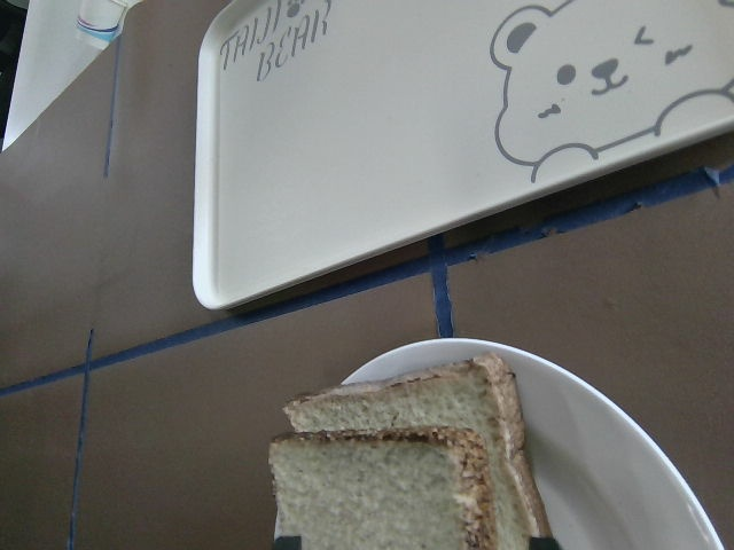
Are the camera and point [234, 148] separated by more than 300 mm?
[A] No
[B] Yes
B
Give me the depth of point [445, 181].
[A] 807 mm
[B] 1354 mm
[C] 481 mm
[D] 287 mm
D
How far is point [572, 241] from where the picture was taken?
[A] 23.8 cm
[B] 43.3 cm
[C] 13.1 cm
A
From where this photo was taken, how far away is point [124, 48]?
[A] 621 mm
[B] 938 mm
A
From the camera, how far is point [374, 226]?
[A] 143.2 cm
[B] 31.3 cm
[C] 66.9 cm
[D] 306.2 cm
B
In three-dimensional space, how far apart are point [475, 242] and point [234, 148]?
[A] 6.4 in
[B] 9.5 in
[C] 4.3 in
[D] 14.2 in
B
